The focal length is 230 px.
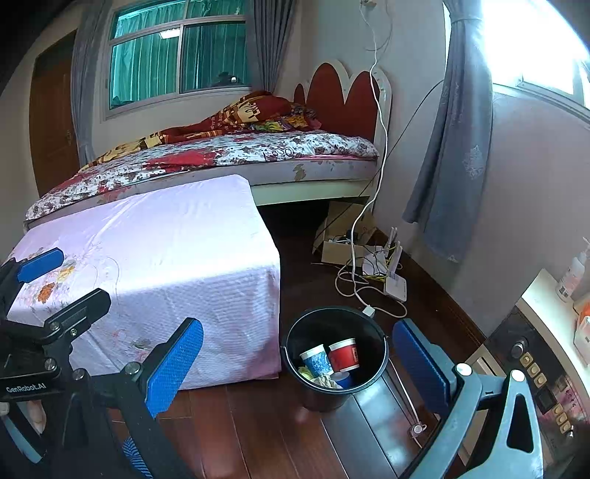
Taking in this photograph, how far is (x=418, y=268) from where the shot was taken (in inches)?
38.34

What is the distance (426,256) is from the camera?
3.043 feet

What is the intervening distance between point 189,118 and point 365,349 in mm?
2294

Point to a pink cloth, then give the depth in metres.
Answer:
(166,265), 0.366 metres

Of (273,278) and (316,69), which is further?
(316,69)

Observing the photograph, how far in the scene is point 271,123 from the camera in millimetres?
1426

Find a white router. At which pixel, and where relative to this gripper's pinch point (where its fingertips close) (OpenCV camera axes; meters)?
(394, 283), offset (0.426, 0.094, 0.794)

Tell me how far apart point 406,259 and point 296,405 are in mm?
848

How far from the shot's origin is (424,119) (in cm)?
74.2

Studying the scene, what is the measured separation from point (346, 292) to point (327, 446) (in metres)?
0.617

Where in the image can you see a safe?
(534, 368)

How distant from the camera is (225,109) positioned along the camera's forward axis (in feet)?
5.447

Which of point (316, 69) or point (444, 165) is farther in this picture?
point (316, 69)

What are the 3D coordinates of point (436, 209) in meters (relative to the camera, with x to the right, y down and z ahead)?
(0.466, -0.150, 0.648)

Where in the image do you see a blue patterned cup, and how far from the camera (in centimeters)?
(316, 360), 52.3 centimeters

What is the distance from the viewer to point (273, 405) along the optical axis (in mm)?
545

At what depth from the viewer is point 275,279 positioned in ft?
1.364

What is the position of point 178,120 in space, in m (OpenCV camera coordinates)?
(-1.134, -1.282, 1.671)

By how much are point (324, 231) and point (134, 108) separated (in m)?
2.192

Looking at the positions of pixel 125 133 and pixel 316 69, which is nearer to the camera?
pixel 316 69

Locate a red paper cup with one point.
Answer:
(344, 354)

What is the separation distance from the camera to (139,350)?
399mm
